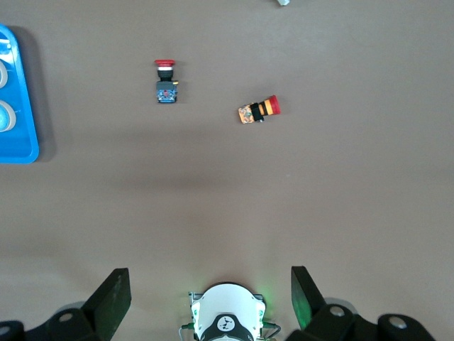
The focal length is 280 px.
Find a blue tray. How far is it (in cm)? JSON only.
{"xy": [19, 148], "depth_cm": 58.0}
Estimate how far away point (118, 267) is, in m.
0.685
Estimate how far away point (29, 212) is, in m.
0.641
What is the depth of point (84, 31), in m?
0.511
